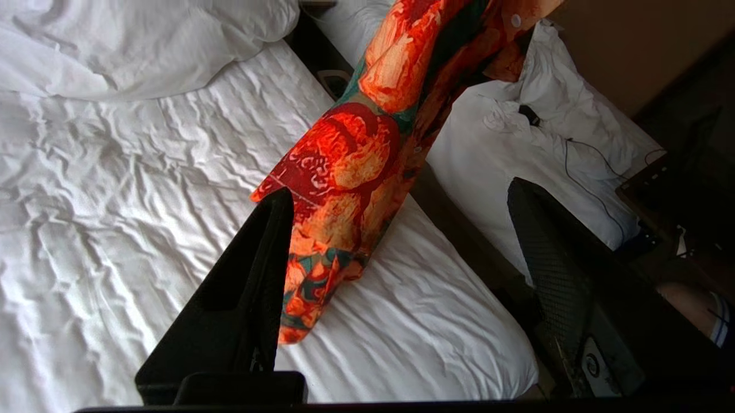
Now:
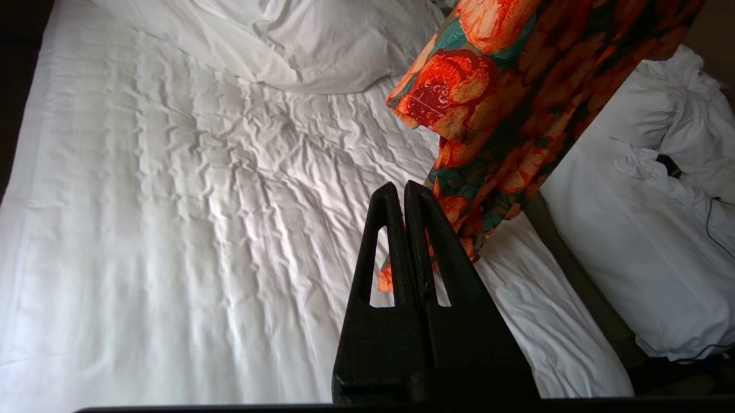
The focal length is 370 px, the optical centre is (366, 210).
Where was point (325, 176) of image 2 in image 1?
[173, 207]
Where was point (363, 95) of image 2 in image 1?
[207, 91]
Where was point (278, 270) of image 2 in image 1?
[129, 349]
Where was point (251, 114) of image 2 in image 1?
[49, 143]
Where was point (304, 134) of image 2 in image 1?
[136, 156]
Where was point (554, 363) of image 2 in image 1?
[462, 350]
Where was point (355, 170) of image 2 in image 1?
[211, 190]
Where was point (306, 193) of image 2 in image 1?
[151, 234]
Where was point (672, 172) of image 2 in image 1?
[533, 121]
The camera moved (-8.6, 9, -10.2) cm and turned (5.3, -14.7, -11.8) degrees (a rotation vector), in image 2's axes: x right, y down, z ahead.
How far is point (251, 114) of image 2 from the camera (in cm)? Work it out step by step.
Same point in image 1: (49, 143)
Lens distortion: small
Corrected for the turn = (49, 143) rotated by (-5.3, 14.7, 11.8) degrees = (202, 141)
Parallax in x = 202 − 251 = -49 px
Pixels from centre = 202 − 366 = -164 px
Depth = (focal length × move right − pixels from centre × move ahead) / parallax = (370 × (-8.6) − (-164) × (-10.2)) / (-49) = (-3182 − 1672.8) / (-49) = -4854.8 / (-49) = 99.1 cm
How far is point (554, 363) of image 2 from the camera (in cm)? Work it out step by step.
Same point in image 1: (462, 350)
Lens distortion: small
Corrected for the turn = (462, 350) rotated by (-5.3, 14.7, 11.8) degrees = (539, 437)
Parallax in y = 437 − 363 = 74 px
Pixels from centre = 437 − 210 = 227 px
Depth = (focal length × move down − pixels from centre × move ahead) / parallax = (370 × 9 − 227 × (-10.2)) / 74 = (3330 − (-2315.4)) / 74 = 5645.4 / 74 = 76.3 cm
